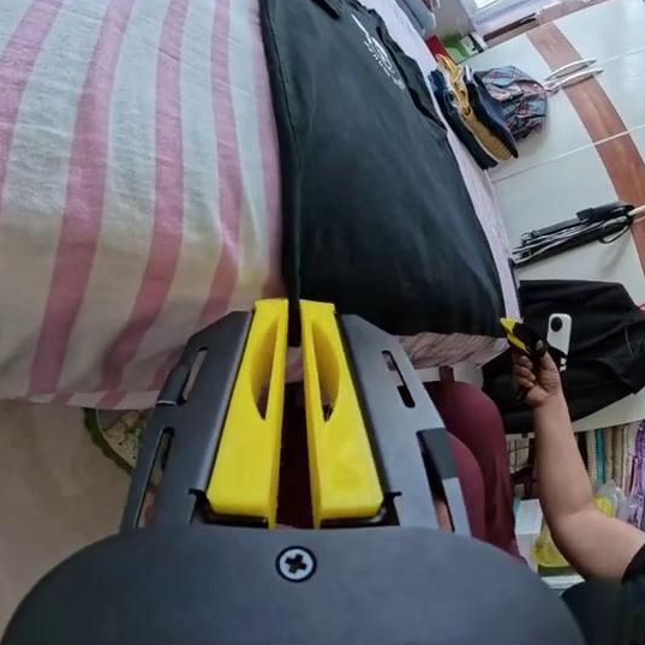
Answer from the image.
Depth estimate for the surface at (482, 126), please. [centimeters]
Estimated at 90.6 centimeters.
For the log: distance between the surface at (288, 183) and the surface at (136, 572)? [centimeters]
19.2 centimeters
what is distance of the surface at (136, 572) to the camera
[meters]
About 0.042 meters.
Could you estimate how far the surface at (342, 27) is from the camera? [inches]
I'd say 14.6 inches.
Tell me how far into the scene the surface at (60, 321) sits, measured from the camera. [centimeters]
The depth is 10.5 centimeters.
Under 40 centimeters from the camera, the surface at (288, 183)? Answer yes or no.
yes
